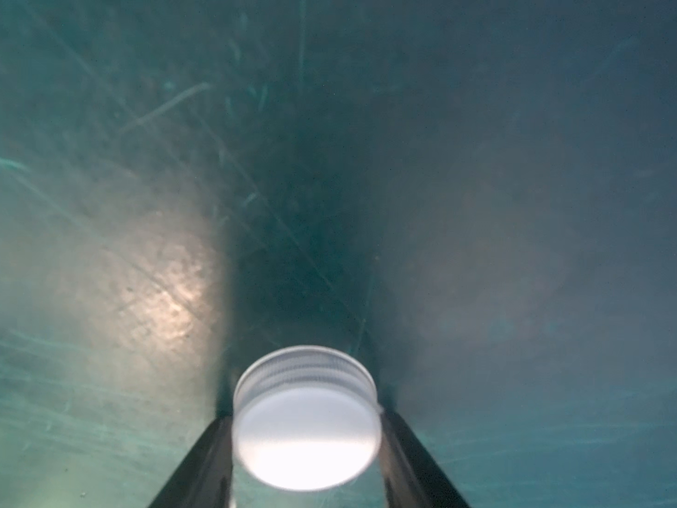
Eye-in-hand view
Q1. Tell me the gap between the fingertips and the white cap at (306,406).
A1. 2.7 cm.

